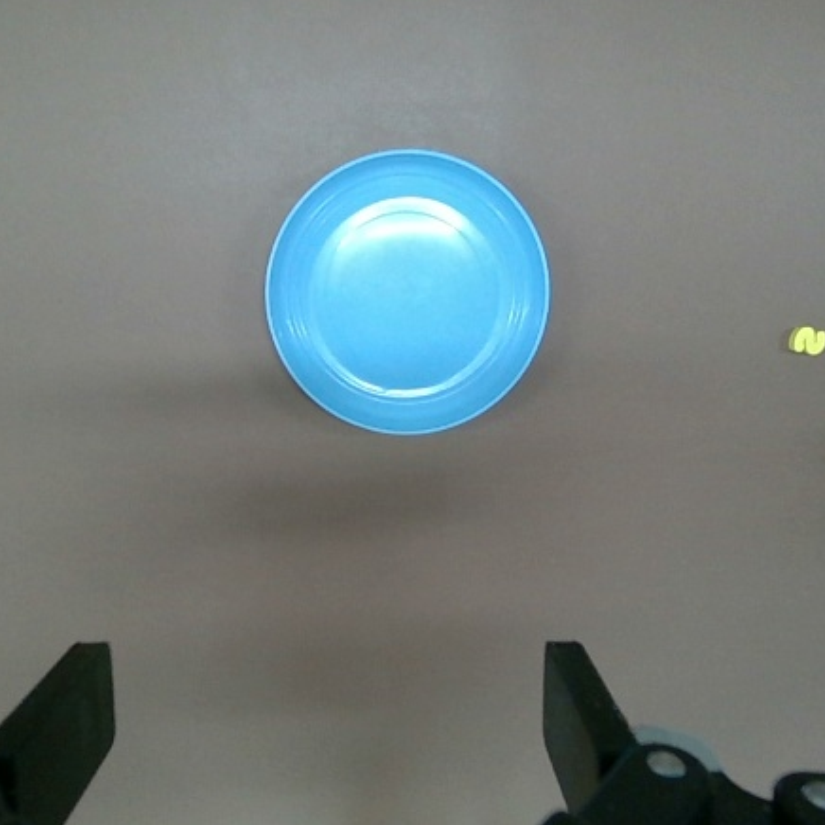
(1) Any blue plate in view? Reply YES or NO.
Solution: YES
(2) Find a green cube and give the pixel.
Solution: I can't spot any green cube.
